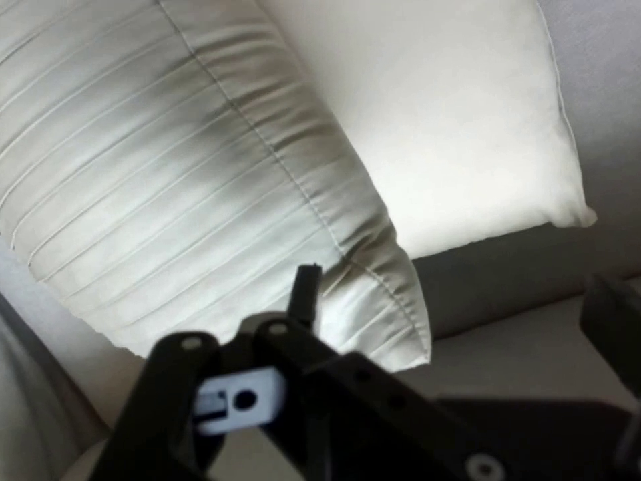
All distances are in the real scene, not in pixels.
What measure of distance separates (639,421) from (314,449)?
59 millimetres

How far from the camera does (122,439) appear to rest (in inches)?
3.29

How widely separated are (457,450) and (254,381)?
2.23 inches

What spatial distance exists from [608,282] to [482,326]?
0.309m

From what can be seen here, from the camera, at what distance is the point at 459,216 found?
0.361 metres

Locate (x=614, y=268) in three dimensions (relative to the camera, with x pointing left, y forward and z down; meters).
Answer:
(-0.262, 0.421, 0.025)

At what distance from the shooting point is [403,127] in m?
0.345

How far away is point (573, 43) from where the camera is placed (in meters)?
0.367

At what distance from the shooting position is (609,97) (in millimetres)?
378

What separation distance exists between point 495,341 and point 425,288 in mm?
90

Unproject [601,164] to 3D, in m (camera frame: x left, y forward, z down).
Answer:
(-0.236, 0.397, -0.064)

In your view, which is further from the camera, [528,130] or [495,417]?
[528,130]

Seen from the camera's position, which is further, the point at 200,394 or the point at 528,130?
the point at 528,130

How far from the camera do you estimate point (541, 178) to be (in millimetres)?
341

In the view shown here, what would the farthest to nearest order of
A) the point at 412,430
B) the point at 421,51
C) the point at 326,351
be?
the point at 421,51, the point at 326,351, the point at 412,430

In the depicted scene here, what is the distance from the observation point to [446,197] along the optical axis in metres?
0.358

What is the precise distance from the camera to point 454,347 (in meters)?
0.423

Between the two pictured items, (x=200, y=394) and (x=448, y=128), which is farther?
(x=448, y=128)

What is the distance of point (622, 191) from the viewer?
0.400m

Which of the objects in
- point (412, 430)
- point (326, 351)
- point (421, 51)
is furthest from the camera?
point (421, 51)

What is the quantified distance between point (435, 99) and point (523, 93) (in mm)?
59

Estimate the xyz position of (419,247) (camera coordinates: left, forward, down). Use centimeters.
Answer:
(-7.8, 37.8, 0.5)

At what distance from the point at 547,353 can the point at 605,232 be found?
13.2cm
